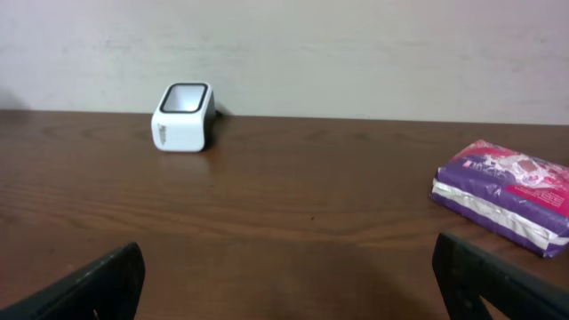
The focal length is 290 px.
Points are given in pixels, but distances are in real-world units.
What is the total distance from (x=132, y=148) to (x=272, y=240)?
32.8cm

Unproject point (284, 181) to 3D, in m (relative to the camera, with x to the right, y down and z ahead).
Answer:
(0.004, 0.033, 0.413)

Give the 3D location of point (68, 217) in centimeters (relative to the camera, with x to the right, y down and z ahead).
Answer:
(-26.6, 7.3, 35.5)

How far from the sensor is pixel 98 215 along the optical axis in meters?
0.357

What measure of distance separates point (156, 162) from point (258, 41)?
282 millimetres

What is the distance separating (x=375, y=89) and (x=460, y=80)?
0.499 ft

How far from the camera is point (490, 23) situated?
47.3 cm

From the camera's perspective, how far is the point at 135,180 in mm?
422

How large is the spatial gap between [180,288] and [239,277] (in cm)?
5.5

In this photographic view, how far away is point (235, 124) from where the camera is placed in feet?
1.901

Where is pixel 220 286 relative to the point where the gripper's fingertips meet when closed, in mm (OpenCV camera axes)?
(-57, 86, 177)

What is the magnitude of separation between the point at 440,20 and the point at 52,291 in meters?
0.585

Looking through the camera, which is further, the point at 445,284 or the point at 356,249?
the point at 356,249

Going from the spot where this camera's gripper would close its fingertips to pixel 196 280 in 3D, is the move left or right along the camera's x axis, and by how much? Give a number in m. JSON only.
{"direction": "left", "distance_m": 0.083}

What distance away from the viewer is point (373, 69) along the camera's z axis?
0.535m

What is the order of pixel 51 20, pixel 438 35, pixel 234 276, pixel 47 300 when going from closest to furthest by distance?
pixel 47 300 < pixel 234 276 < pixel 438 35 < pixel 51 20

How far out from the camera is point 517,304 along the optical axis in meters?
0.063

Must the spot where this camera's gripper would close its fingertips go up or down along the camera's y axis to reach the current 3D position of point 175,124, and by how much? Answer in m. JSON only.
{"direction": "up", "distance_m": 0.090}

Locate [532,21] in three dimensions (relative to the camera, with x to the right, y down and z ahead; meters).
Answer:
(0.409, -0.223, 0.466)

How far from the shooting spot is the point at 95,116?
628 mm

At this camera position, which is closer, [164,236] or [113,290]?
[113,290]

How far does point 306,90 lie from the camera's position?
0.571 m

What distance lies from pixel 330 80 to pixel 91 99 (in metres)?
0.526

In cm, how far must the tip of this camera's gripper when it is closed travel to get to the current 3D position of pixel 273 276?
20.3

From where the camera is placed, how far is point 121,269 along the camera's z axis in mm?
83

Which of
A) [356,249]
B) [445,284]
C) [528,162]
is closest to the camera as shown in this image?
[445,284]
